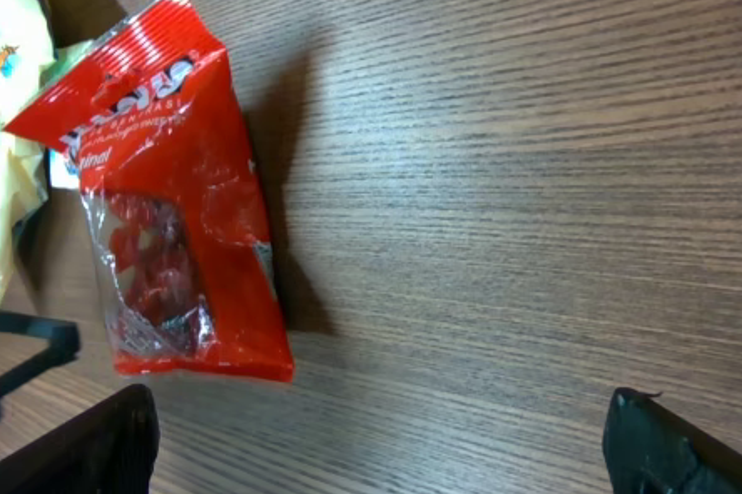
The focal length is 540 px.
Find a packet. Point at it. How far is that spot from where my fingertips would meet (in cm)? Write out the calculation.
Where the fingertips would meet: pixel (379, 413), depth ≈ 9.5 cm
Packet: pixel (139, 114), depth ≈ 20.7 cm
Ahead = object depth − fingertip depth = 20.7 − 9.5 = 11.2 cm
Right of the fingertips ≈ -9.2 cm
Down from the fingertips ≈ -7.3 cm
Total distance = √(ahead² + right² + down²) = √(11.2² + (-9.2)² + (-7.3)²) = 16.2 cm
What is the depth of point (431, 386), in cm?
19.4
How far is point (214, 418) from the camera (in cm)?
27.0
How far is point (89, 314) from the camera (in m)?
0.338
